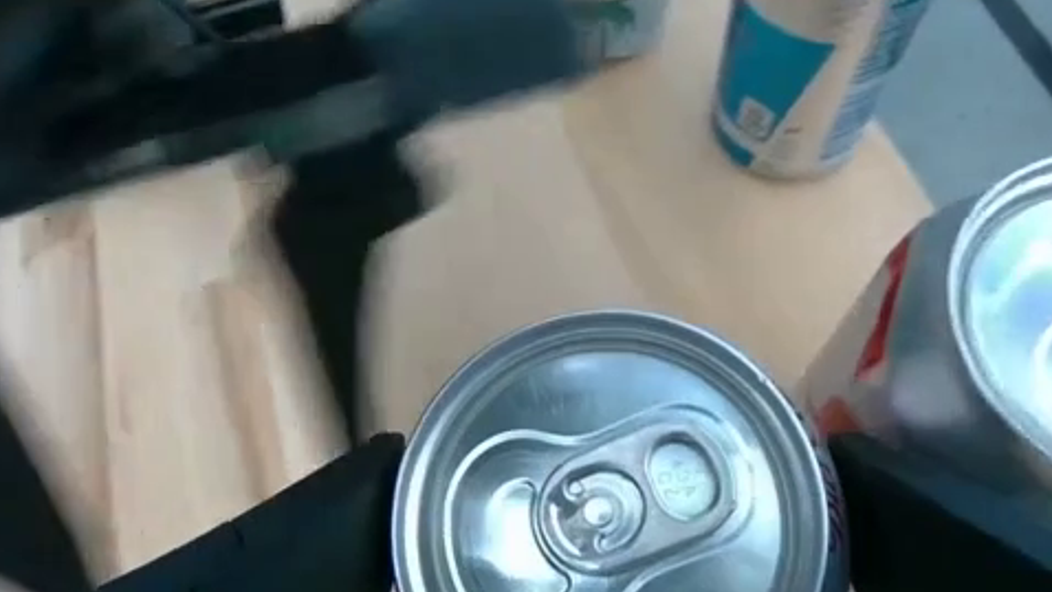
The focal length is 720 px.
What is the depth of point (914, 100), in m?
1.378
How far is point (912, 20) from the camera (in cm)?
18.7
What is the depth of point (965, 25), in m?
1.439
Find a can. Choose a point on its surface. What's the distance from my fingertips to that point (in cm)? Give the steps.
Where the fingertips would meet: pixel (624, 458), depth ≈ 10.9 cm
Can: pixel (619, 540), depth ≈ 9.2 cm
Ahead = object depth - fingertip depth = 9.2 - 10.9 = -1.7 cm
Right of the fingertips ≈ -0.2 cm
Down from the fingertips ≈ 0.8 cm
Total distance = √(ahead² + right² + down²) = √((-1.7)² + (-0.2)² + 0.8²) = 1.9 cm
